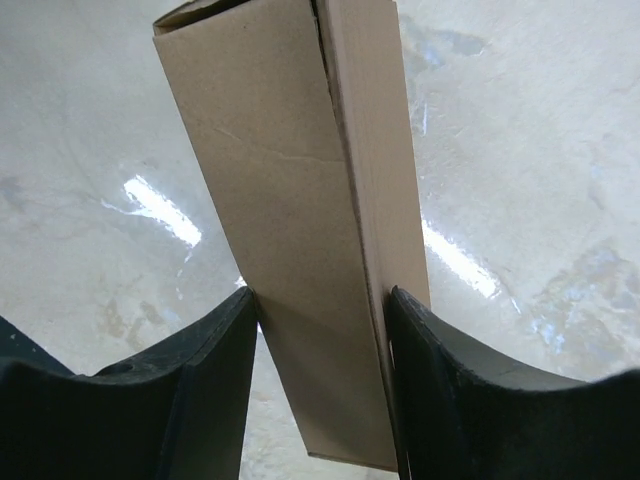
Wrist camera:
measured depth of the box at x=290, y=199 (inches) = 4.3
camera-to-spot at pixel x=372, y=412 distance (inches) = 5.6
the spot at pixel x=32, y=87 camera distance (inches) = 9.6
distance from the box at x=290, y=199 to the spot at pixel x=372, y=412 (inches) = 3.3
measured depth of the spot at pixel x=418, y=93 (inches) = 9.7
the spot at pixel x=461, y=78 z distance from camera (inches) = 9.7
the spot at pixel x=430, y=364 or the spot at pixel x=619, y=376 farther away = spot at pixel x=430, y=364
